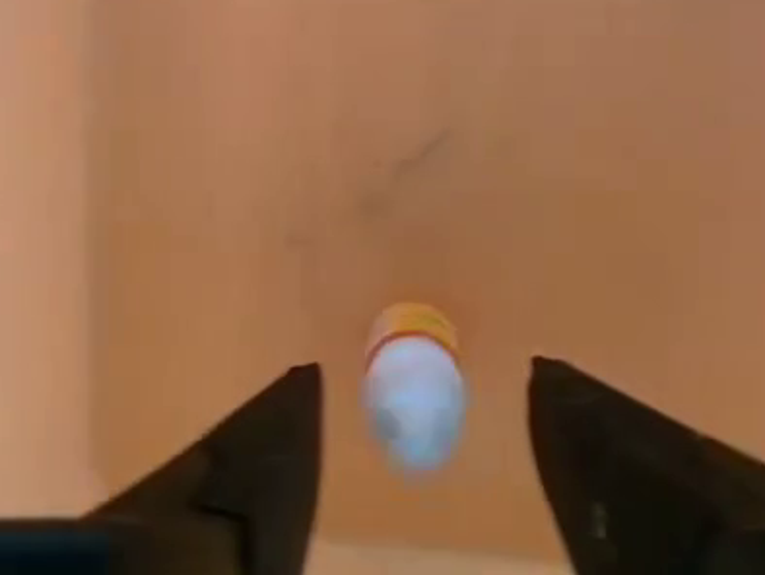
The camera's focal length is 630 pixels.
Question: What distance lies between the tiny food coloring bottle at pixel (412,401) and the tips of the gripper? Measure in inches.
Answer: The fingertips are 0.5 inches from the tiny food coloring bottle at pixel (412,401).

